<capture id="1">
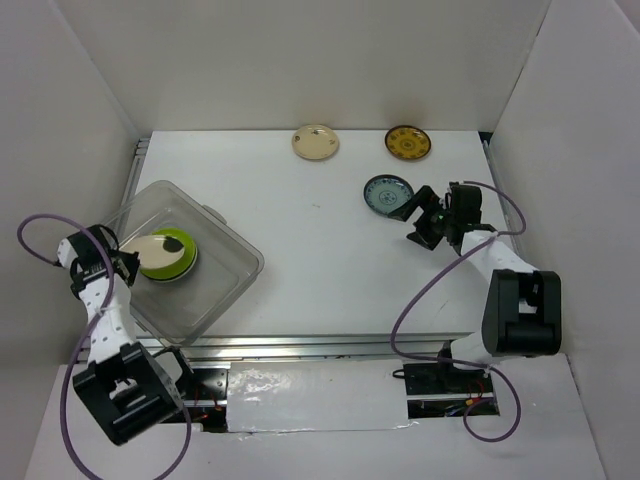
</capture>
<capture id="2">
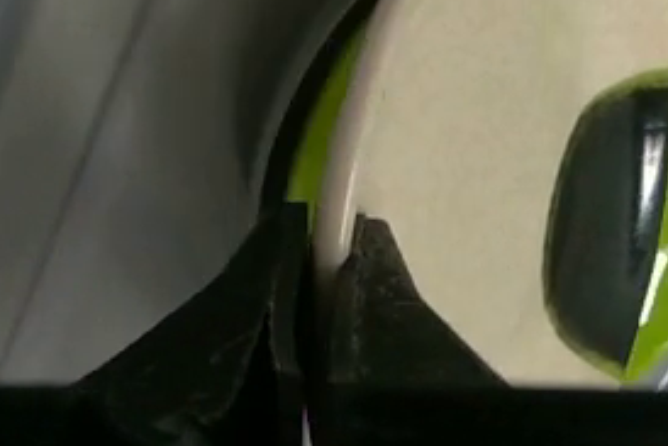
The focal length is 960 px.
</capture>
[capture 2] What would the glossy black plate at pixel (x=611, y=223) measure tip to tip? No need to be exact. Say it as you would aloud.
Seven centimetres
